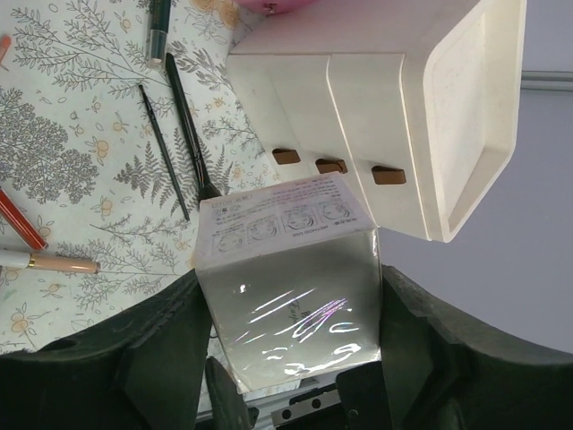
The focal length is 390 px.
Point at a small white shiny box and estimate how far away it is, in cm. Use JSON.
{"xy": [282, 224], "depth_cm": 11.9}
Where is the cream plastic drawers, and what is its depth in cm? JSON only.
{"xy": [389, 108], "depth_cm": 36.6}
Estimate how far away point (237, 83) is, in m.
0.470
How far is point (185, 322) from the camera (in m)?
0.092
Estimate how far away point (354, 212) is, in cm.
11.8
